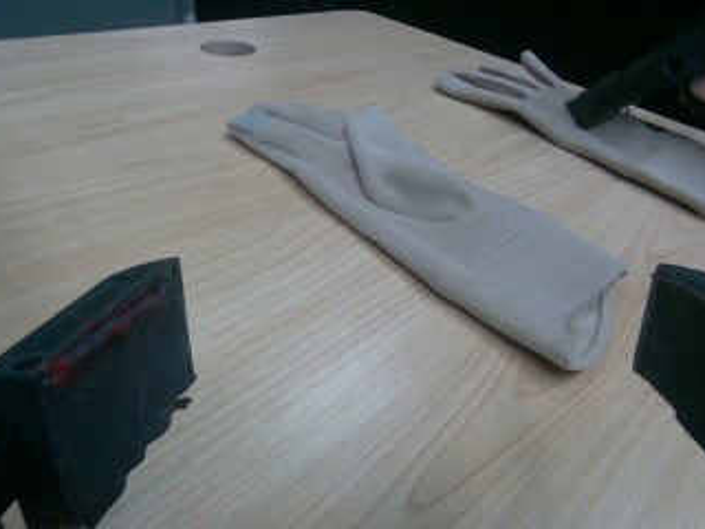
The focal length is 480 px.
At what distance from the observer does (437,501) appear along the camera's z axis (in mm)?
136

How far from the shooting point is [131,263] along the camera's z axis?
0.202 metres

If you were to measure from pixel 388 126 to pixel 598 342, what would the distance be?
0.175 meters

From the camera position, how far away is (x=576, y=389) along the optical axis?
172 mm

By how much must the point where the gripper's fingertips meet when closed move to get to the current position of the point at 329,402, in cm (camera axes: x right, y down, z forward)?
(-2.1, 3.8, 4.6)

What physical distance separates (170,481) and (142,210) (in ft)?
0.462

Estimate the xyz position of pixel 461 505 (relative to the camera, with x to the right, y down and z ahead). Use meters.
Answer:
(0.031, 0.069, 0.136)

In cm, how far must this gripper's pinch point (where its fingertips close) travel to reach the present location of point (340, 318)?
8.0

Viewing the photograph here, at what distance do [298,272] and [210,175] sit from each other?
94 millimetres

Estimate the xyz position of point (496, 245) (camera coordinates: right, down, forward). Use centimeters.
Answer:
(7.2, -0.9, 23.6)

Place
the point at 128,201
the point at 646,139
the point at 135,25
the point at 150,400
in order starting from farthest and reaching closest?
the point at 135,25
the point at 646,139
the point at 128,201
the point at 150,400

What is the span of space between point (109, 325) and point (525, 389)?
14.5cm

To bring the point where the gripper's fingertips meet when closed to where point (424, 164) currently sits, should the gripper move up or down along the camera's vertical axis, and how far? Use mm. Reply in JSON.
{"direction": "up", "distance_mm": 63}

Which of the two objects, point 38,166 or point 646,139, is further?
point 646,139

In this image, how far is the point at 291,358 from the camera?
0.564 feet

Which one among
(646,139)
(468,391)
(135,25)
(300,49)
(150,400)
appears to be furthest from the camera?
(135,25)

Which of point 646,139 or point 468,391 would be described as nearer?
point 468,391

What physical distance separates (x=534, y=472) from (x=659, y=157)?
26.8cm

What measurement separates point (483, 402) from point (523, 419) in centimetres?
1.4

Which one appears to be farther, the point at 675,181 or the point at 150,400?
the point at 675,181

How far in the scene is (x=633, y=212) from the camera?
277 millimetres

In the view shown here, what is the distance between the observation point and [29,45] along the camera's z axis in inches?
15.67

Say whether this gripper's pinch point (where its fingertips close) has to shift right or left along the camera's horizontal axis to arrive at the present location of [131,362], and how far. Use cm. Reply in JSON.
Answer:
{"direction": "left", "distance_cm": 4.6}

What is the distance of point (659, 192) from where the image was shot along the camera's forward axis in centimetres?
30.1

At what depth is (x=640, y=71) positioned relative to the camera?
0.982ft

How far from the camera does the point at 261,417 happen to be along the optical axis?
0.152 m

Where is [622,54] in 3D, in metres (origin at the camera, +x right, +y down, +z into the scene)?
(0.316, -0.246, 0.546)
